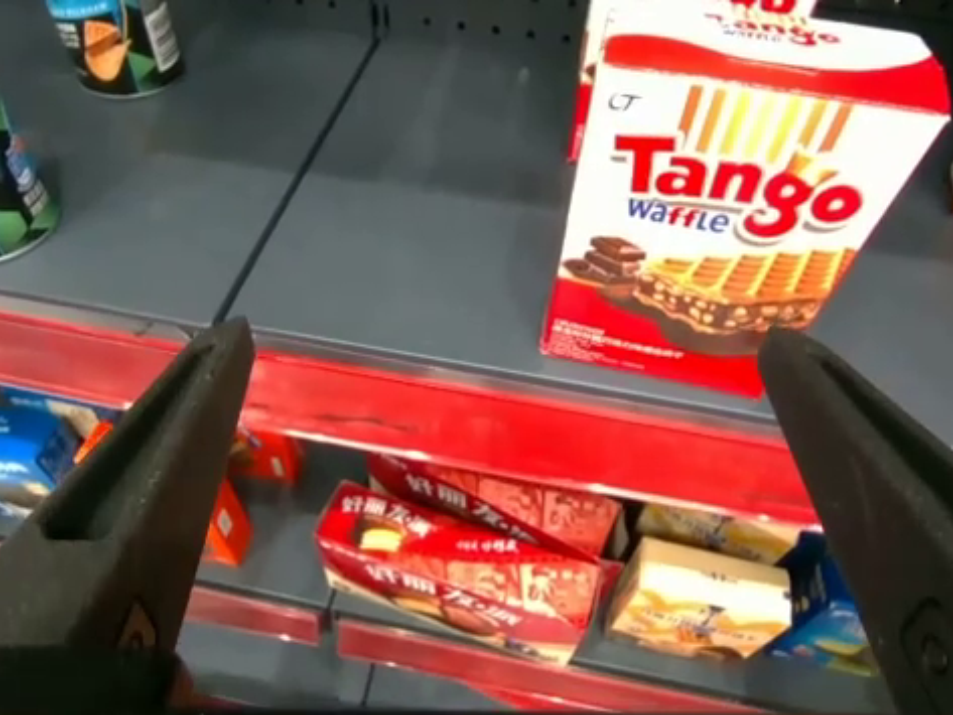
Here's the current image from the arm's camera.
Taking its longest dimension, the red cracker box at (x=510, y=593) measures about 245 millimetres.
